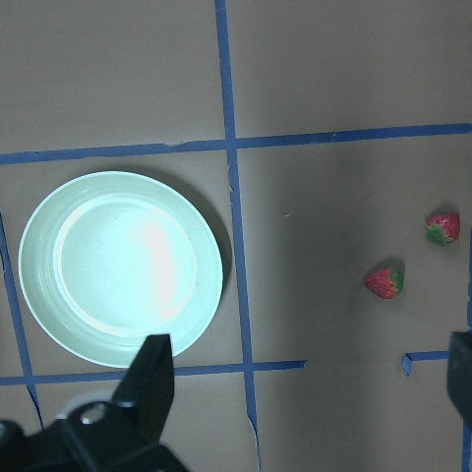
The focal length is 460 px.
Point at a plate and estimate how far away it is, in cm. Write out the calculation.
Location: (121, 265)
Opposite edges: (23, 290), (215, 245)
Apparent span = √((215 − 23)² + (290 − 245)²) = 197 px
True span ≈ 19.5 cm
Distance = focal length × true span ÷ apparent span = 460 × 19.5 ÷ 197 = 45.5 cm
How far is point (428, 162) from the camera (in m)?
0.448
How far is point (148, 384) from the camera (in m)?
0.118
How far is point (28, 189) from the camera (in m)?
0.452
